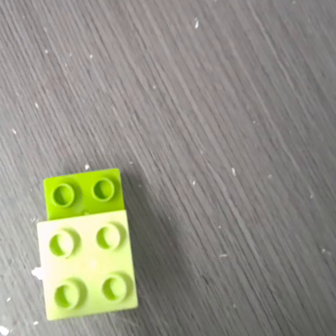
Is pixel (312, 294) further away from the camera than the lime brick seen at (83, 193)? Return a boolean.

true

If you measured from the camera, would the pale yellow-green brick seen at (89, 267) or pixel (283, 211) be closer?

the pale yellow-green brick seen at (89, 267)

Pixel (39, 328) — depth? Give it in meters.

0.151 m

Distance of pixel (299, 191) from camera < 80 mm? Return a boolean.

false

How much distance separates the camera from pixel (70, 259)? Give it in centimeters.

11.8 cm

